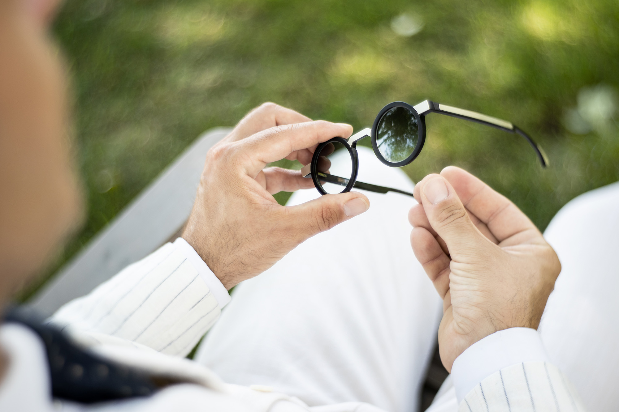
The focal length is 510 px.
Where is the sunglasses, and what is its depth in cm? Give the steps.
Location: (390, 145)
Edges: (300, 171), (512, 124)
Size in the image = √((512 − 300)² + (171 − 124)²) = 217 px
Physical size ≈ 15.5 cm
Distance = focal length × physical size / size in the image = 510 × 15.5 / 217 = 36.4 cm
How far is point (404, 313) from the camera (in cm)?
36.9
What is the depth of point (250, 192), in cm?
34.0
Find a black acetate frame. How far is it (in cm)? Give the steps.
Location: (417, 148)
Edges: (302, 169), (510, 122)
Size in the image = √((510 − 302)² + (169 − 122)²) = 213 px
Physical size ≈ 15.2 cm
Distance = focal length × physical size / size in the image = 510 × 15.2 / 213 = 36.4 cm
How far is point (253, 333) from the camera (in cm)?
35.5
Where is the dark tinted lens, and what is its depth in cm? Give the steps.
Location: (397, 134)
Edges: (392, 161), (402, 107)
Size in the image = √((402 − 392)² + (161 − 107)²) = 55 px
Physical size ≈ 3.9 cm
Distance = focal length × physical size / size in the image = 510 × 3.9 / 55 = 36.2 cm
